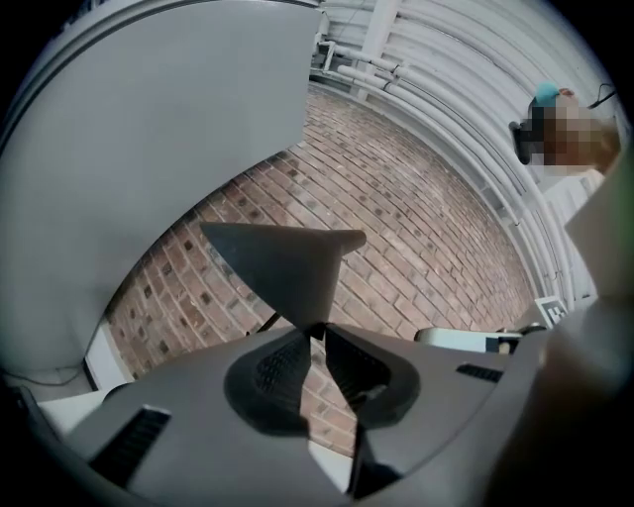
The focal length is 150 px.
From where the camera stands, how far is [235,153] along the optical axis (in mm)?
366

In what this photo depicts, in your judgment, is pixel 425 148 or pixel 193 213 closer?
pixel 193 213

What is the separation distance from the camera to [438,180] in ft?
2.383

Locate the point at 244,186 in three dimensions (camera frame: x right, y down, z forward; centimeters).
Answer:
(-27.3, -24.5, 49.8)

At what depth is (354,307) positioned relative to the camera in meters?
0.419

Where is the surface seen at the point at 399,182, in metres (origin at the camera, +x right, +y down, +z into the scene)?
(0.399, -0.340, 0.637)

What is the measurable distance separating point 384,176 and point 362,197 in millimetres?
212

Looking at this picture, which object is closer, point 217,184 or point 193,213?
point 217,184

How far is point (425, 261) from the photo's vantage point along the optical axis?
510 mm

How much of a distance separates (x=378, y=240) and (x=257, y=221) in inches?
16.56

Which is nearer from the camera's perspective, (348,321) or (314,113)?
(348,321)

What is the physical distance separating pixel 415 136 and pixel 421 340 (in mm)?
1493

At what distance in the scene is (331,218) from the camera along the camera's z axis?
0.507 meters

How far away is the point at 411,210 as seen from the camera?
0.586 metres

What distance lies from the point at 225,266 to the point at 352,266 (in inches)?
15.11

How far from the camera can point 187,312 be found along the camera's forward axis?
1.105 feet

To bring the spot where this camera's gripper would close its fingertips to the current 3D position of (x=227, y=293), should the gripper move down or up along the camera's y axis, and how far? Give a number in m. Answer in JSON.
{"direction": "down", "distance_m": 0.063}

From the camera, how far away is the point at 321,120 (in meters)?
0.740

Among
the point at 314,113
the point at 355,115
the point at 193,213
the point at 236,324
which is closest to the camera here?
the point at 236,324

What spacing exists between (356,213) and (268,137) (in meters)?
0.402

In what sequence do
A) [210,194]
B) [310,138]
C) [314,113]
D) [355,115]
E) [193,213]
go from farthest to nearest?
[355,115] > [314,113] > [310,138] > [210,194] > [193,213]

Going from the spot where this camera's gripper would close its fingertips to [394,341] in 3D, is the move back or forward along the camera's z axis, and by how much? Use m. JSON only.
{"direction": "back", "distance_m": 0.040}

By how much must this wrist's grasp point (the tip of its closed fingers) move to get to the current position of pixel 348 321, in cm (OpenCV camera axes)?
(8.0, 14.5, 29.2)

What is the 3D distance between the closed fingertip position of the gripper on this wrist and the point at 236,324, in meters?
0.363

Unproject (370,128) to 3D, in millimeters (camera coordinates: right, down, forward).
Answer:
(356, -831, 799)

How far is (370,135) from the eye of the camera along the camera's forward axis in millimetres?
760

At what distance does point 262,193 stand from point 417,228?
2.073ft
